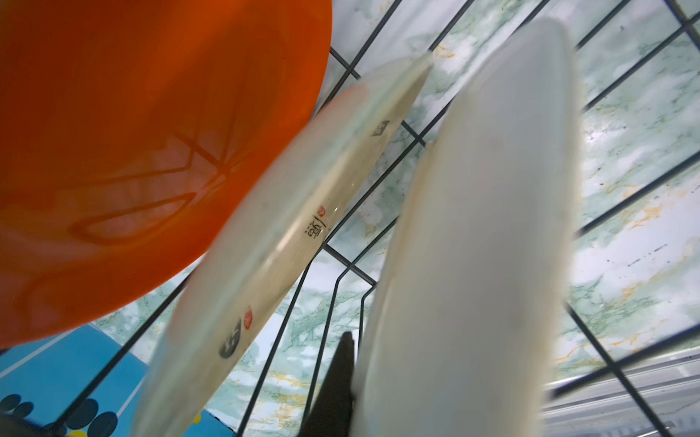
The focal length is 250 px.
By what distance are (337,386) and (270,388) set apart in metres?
0.32

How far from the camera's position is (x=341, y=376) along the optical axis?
7.3cm

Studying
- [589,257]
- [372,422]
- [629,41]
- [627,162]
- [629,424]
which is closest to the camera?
[372,422]

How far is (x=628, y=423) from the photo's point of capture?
0.27m

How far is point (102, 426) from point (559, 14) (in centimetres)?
59.6

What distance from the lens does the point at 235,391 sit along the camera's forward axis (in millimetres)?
344

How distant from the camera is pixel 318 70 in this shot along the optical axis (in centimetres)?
12.6

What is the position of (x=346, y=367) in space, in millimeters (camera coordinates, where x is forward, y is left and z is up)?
(76, 1, -41)

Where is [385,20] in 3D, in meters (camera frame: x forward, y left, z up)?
(0.133, -0.020, 0.105)

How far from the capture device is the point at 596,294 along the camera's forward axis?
0.20m

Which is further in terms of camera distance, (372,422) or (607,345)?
(607,345)

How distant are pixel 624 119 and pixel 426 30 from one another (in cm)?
13.3

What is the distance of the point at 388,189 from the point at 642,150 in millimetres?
164

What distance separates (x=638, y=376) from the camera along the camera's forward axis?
0.24 metres

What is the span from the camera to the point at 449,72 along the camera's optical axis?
142 mm

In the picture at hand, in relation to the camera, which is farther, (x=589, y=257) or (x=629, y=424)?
(x=629, y=424)

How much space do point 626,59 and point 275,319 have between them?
327 mm

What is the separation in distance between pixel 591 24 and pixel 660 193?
0.12m

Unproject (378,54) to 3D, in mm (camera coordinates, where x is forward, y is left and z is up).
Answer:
(143, -18, 93)

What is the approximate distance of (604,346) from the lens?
8.88 inches

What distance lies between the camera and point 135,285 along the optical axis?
109 millimetres

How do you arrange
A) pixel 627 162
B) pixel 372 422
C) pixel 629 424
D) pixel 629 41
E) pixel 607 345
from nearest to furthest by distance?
pixel 372 422, pixel 629 41, pixel 627 162, pixel 607 345, pixel 629 424

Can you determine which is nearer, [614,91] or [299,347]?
[614,91]
